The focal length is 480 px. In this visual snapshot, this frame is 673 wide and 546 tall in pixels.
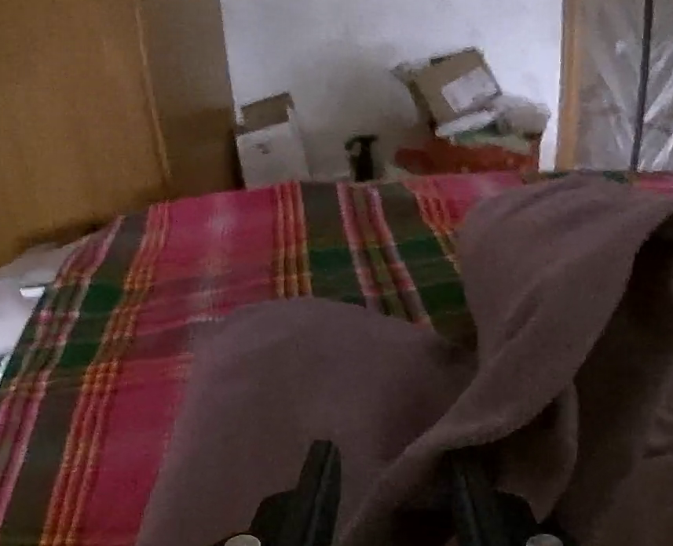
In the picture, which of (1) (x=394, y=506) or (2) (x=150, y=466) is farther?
(2) (x=150, y=466)

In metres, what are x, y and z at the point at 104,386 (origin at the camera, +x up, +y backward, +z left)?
(-0.072, -0.298, 0.161)

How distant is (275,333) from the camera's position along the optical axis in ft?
0.757

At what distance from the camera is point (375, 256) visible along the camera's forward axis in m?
0.395

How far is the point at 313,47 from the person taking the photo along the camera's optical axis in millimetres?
1248

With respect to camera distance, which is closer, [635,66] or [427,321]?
[427,321]

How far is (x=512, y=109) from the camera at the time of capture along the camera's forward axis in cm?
110.5

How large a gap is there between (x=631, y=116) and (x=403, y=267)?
5.419 feet

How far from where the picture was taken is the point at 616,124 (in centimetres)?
153.6

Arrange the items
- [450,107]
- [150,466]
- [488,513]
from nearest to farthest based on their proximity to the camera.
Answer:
[488,513] → [150,466] → [450,107]

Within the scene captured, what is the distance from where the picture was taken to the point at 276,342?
22.6 cm

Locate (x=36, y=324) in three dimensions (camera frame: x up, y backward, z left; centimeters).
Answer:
(-3.6, -36.6, 26.6)

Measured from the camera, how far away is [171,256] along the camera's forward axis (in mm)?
438

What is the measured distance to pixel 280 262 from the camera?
1.327 feet

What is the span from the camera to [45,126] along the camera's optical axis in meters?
0.796

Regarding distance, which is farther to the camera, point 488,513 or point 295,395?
point 295,395

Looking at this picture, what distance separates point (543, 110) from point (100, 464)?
4.046 ft

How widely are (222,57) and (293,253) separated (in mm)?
1034

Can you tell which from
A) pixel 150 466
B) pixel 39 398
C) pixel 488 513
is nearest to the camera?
pixel 488 513

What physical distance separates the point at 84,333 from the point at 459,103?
1054mm

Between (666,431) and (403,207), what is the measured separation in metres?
0.323

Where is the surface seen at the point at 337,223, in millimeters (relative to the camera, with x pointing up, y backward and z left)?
(46, -449, 0)

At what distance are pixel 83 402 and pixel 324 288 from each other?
194 millimetres
